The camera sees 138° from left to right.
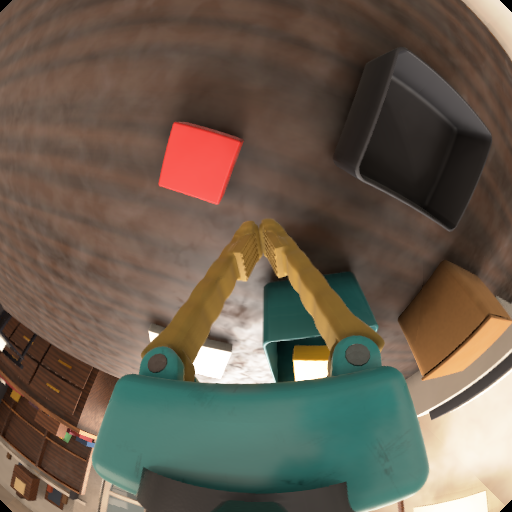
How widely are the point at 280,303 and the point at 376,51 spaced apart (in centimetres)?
28.9

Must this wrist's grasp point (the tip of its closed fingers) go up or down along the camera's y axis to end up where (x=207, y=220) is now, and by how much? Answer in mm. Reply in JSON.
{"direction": "up", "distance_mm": 22}

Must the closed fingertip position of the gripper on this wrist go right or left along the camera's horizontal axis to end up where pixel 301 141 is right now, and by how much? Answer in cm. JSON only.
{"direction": "right", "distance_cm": 3.8}

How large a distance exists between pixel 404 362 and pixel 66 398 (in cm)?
245.2

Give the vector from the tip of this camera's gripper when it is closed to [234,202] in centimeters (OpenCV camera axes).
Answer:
(-2.6, -3.8, 3.6)

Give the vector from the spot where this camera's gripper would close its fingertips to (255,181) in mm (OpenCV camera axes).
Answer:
(-5, -56, 23)

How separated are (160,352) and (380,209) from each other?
0.240 metres

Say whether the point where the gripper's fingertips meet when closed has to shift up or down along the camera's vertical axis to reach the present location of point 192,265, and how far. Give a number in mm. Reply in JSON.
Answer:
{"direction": "down", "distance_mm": 28}

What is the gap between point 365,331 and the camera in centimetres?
7.3

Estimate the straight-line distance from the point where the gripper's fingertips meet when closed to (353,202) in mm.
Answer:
111

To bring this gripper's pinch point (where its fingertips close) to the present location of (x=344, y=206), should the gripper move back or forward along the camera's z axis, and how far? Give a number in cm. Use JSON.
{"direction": "forward", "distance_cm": 3.2}

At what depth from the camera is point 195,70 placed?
0.448 feet

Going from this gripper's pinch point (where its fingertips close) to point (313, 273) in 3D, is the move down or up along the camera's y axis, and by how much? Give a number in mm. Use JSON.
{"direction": "down", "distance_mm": 25}

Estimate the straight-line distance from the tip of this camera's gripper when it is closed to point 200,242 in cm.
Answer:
9.3

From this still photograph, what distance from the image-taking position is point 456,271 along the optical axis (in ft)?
0.690

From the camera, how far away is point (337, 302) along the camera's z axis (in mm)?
89

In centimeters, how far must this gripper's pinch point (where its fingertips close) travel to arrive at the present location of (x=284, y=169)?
7.2

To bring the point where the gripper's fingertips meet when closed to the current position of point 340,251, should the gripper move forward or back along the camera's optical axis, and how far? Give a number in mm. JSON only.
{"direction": "forward", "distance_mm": 64}

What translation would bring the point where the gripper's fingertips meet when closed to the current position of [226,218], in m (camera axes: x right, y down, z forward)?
(-0.035, -0.024, 0.046)

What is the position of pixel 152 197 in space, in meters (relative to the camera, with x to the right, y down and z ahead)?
(-0.113, -0.064, 0.209)
